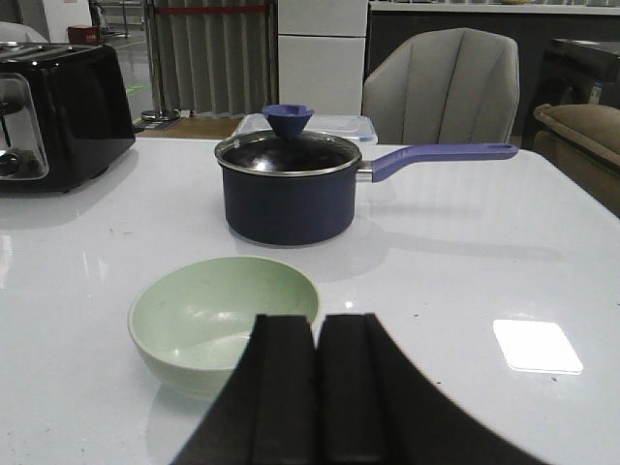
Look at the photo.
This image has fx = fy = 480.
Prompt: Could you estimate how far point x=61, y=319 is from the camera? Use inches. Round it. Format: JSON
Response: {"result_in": 17}

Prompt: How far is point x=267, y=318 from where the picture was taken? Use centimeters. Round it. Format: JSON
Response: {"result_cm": 11}

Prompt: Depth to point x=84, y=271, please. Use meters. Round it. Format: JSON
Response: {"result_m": 0.49}

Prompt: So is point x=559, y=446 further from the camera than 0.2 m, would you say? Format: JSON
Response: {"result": true}

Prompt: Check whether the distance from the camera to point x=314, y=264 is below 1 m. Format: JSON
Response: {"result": true}

